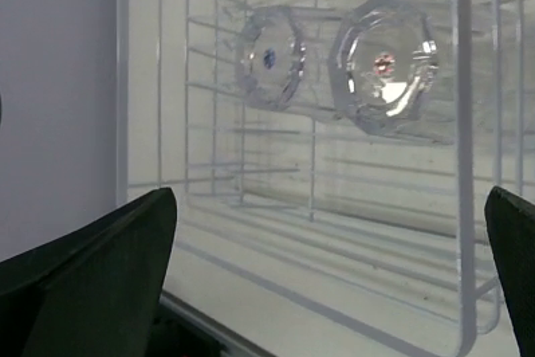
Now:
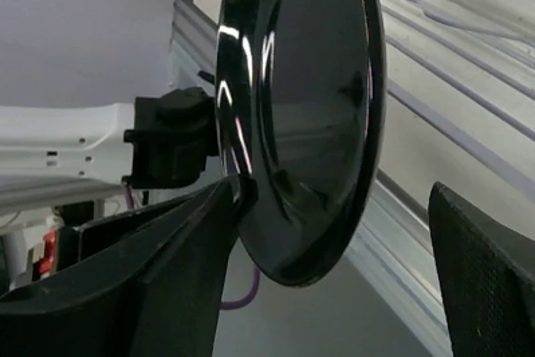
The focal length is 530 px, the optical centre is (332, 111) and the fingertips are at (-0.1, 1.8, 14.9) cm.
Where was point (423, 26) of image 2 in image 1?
[240, 217]
